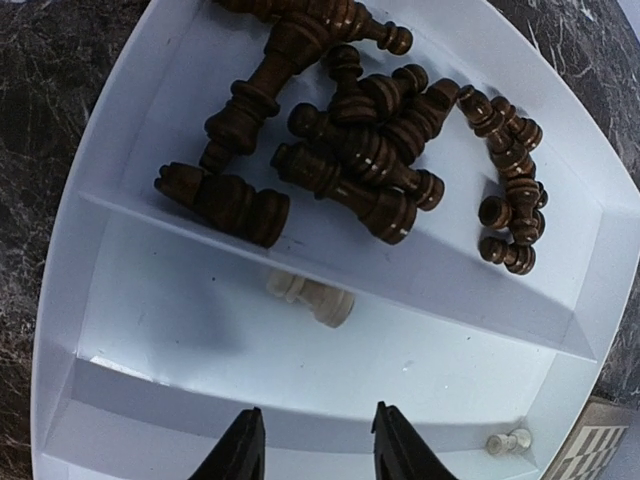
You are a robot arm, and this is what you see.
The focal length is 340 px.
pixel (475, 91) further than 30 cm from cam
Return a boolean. False
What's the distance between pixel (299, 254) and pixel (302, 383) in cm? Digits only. 5.1
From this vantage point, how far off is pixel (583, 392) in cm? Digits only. 15.1
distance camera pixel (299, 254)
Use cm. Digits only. 11.6
